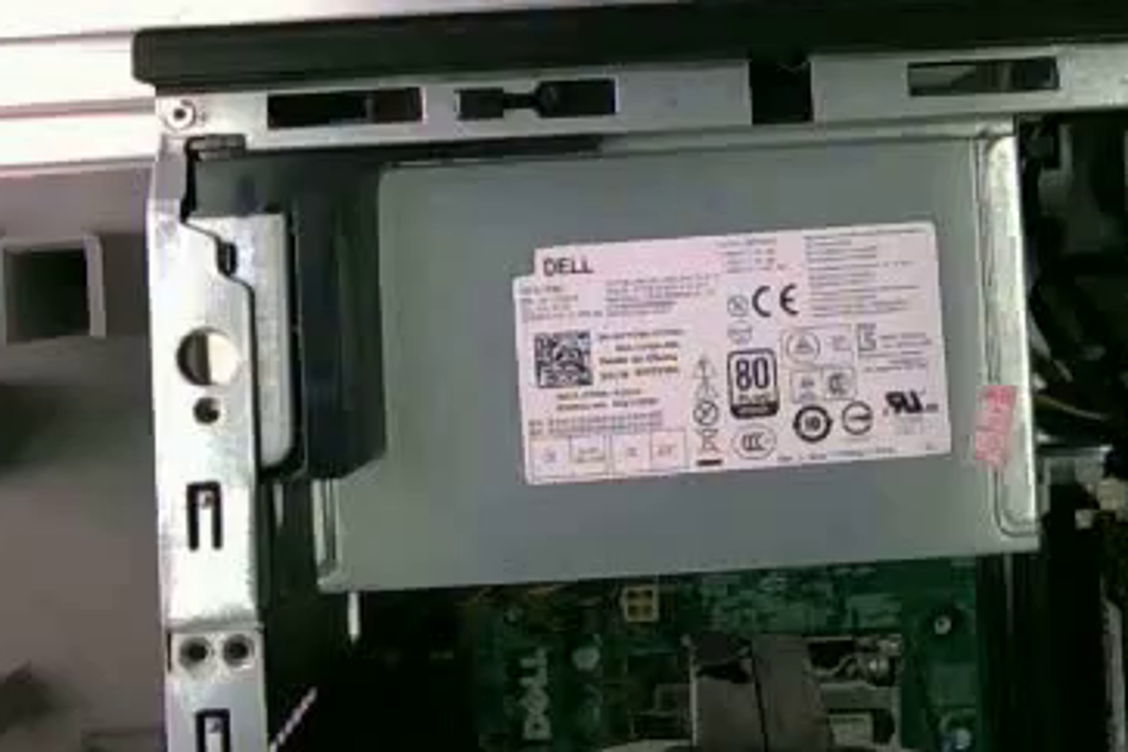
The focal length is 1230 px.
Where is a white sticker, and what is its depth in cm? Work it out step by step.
Position in the image: (744, 349)
Endpoints: (520, 367), (942, 338)
Size in the image = √((942 - 520)² + (367 - 338)²) = 423 px
Physical size ≈ 7.6 cm
Distance = focal length · physical size / size in the image = 1230 · 7.6 / 423 = 22.1 cm
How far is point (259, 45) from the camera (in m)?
0.21
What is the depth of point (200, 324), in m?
0.21
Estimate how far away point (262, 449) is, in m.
0.21
